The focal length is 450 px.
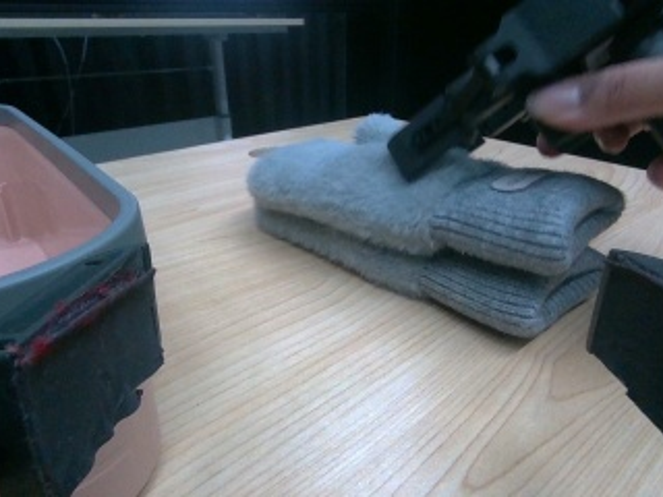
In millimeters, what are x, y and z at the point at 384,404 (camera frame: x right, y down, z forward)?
(21, 61, 175)

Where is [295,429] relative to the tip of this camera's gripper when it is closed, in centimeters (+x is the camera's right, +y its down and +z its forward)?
(-2.3, 5.9, 5.2)

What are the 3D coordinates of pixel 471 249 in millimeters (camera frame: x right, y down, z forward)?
(65, 0, 208)

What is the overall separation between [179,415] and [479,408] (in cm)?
11.6

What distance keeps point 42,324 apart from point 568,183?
0.199 metres

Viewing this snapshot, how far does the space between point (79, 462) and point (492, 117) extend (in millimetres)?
218

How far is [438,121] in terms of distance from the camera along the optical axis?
0.218 m

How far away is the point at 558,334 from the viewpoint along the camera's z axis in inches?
8.45

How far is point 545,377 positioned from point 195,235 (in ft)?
0.769

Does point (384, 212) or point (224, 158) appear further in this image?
point (224, 158)

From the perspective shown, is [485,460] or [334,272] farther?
[334,272]

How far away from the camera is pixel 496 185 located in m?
0.206

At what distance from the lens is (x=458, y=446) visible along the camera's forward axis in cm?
15.8

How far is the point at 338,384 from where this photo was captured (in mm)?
186

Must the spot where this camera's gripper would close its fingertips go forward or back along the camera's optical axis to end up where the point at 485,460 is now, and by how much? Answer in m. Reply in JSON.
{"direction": "forward", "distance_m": 0.039}

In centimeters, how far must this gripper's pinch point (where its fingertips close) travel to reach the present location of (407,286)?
13.4

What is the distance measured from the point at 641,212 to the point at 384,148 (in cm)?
23.5

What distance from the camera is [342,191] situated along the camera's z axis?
252 millimetres

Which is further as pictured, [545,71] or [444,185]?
[444,185]

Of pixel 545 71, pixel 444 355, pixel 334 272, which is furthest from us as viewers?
pixel 334 272

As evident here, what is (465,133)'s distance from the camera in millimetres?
215

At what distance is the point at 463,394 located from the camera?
180mm

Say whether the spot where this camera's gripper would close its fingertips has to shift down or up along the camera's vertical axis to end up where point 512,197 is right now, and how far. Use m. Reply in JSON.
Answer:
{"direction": "up", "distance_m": 0.030}

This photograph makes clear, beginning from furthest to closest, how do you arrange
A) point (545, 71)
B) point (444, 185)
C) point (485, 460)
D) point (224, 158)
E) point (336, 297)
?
point (224, 158)
point (336, 297)
point (444, 185)
point (545, 71)
point (485, 460)

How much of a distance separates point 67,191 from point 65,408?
155 millimetres

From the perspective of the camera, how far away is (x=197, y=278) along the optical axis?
26.4 centimetres

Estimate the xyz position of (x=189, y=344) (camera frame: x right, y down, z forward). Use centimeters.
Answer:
(-6.6, 4.5, 20.9)
